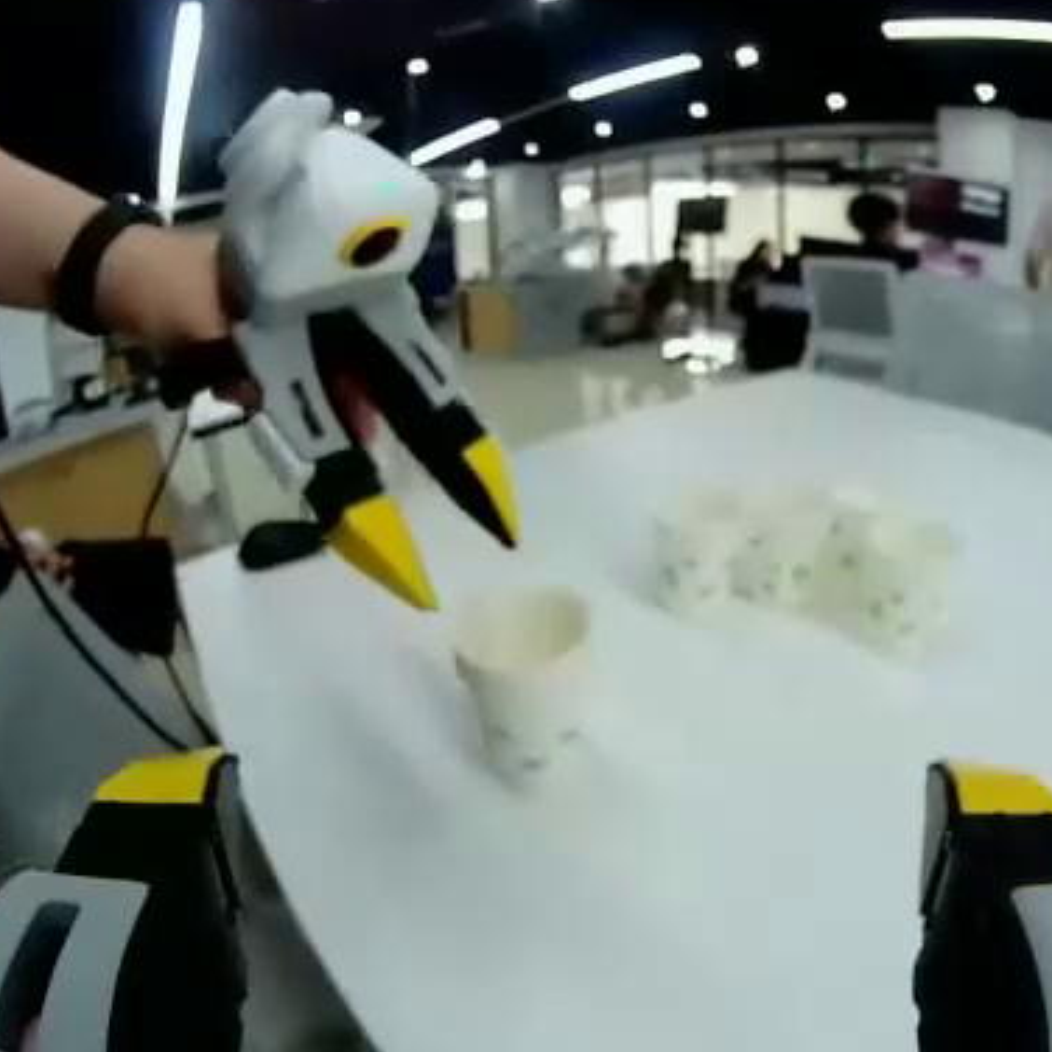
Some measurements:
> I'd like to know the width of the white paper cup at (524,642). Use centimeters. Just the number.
5.7
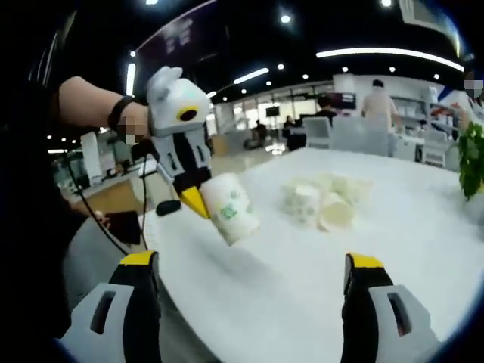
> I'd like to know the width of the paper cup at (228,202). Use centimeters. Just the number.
5.7
